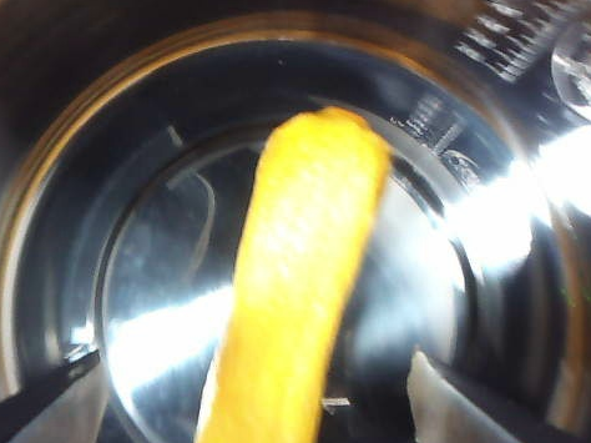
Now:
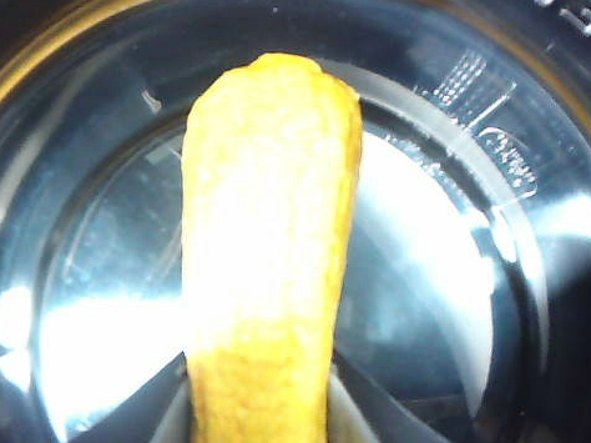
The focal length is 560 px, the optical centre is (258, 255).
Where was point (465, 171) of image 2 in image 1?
[427, 182]
